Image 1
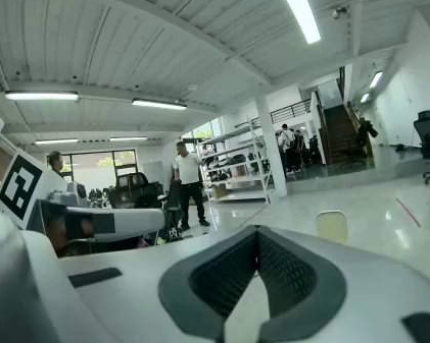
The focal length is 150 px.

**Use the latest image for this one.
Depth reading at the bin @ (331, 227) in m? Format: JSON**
{"answer_m": 0.70}

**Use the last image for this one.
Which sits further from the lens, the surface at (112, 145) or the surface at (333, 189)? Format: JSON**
{"answer": "surface at (112, 145)"}

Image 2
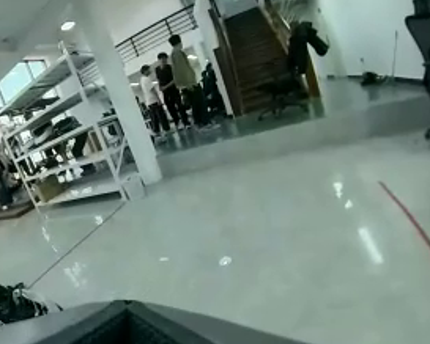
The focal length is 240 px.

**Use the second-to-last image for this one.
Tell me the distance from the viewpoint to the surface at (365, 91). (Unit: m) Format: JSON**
{"answer_m": 3.20}

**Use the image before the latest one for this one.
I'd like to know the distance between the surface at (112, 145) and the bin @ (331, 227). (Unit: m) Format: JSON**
{"answer_m": 6.97}

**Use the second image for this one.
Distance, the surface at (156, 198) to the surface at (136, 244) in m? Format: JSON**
{"answer_m": 0.84}

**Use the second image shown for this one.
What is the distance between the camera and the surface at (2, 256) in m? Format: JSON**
{"answer_m": 1.84}

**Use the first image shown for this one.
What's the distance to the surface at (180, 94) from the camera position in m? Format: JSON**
{"answer_m": 3.32}

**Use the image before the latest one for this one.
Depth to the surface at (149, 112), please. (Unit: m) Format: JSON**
{"answer_m": 4.04}

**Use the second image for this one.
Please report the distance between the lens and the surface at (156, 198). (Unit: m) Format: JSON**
{"answer_m": 2.41}

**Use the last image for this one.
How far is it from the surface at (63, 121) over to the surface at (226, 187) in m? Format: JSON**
{"answer_m": 2.24}

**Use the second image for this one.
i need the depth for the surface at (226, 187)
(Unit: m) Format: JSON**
{"answer_m": 2.22}

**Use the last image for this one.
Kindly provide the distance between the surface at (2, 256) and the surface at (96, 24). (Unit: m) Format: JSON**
{"answer_m": 3.06}

